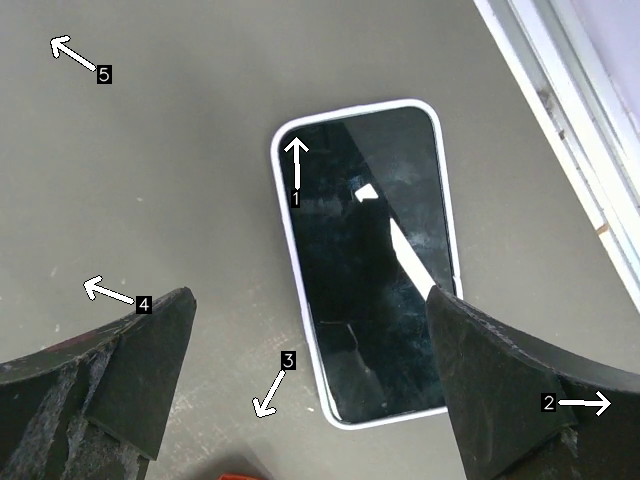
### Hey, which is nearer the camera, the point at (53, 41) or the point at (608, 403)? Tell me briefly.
Going with the point at (608, 403).

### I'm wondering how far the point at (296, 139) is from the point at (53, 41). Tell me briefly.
~116 mm

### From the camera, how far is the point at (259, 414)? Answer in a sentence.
It's about 205 mm away.

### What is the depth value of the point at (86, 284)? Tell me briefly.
191 mm.

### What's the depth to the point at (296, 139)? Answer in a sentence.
It's 176 mm away.

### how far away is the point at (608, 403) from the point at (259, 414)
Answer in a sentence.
I get 178 mm.

